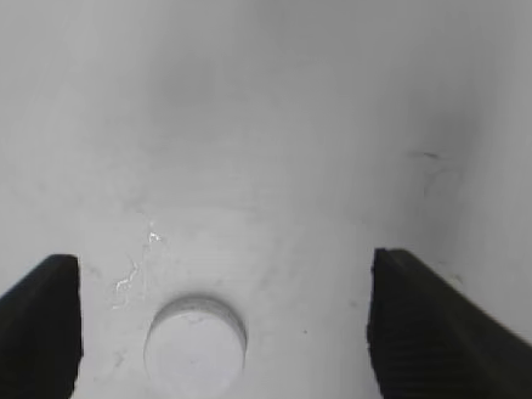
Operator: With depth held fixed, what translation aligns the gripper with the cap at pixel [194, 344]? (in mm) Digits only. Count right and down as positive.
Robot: [-11, 85]
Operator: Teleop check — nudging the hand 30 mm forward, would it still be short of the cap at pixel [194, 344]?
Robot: Yes
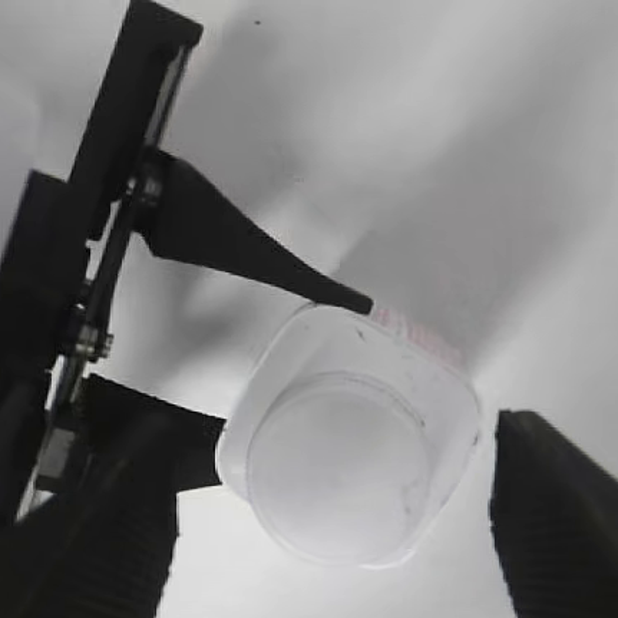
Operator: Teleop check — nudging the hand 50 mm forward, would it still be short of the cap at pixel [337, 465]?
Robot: No
